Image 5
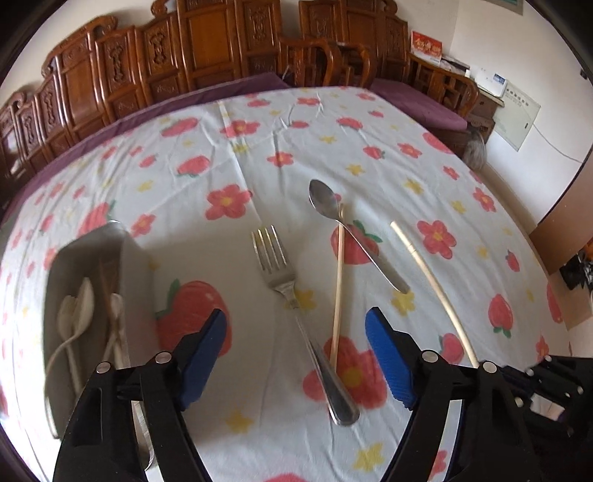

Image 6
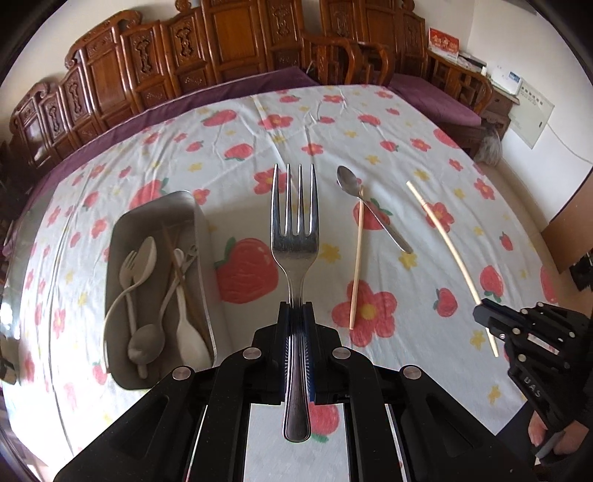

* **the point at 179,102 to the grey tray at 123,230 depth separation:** 21.2 inches
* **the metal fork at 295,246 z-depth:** 5.6 inches
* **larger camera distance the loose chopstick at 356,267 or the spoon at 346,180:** the spoon
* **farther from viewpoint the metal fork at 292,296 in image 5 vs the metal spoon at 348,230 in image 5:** the metal spoon
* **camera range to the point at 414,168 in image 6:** 12.8 inches
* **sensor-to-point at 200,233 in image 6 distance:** 8.7 inches
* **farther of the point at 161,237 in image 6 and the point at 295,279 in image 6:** the point at 161,237 in image 6
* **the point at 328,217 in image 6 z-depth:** 10.9 inches
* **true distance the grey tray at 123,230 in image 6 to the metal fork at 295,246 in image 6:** 9.2 inches
